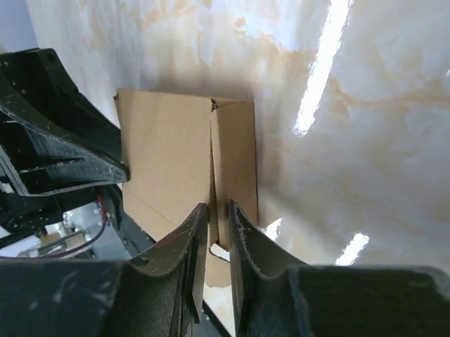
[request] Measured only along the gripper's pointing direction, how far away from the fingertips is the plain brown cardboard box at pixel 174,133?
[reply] 41 mm.
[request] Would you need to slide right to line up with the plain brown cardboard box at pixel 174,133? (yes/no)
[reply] No.
